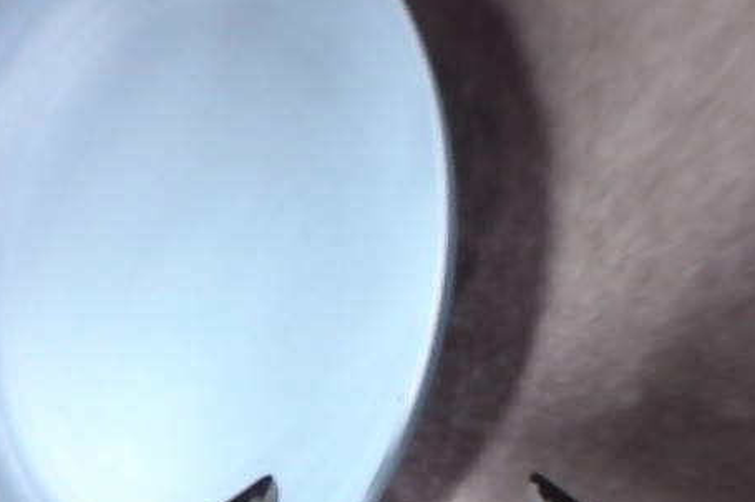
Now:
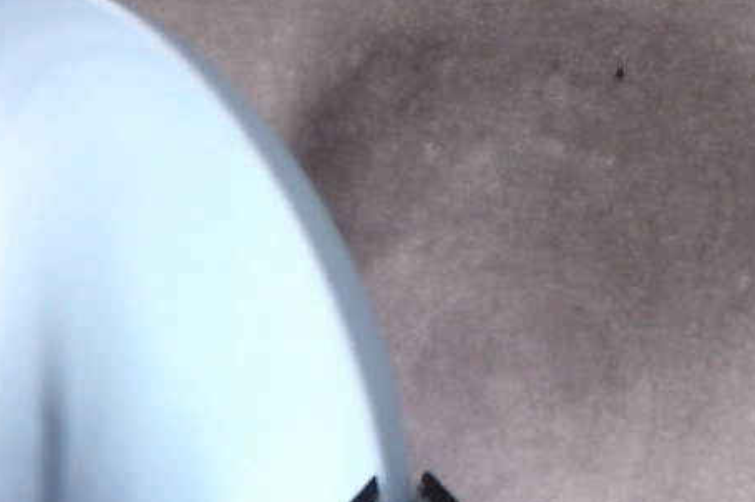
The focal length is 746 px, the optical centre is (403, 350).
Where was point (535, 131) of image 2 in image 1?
out of view
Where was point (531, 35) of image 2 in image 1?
out of view
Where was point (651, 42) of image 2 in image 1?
out of view
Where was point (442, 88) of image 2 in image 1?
out of view
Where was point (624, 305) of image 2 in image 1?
out of view
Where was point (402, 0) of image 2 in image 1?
out of view
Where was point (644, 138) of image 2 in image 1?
out of view
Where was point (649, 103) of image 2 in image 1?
out of view
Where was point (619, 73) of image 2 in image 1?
out of view
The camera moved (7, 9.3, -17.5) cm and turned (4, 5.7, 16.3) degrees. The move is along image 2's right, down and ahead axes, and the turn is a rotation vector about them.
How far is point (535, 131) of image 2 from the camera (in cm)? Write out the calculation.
Match in image 1: out of view, so can't triangulate
Estimated depth ~ 28.0 cm
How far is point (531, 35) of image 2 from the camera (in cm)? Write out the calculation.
Match in image 1: out of view, so can't triangulate
Estimated depth ~ 28.0 cm
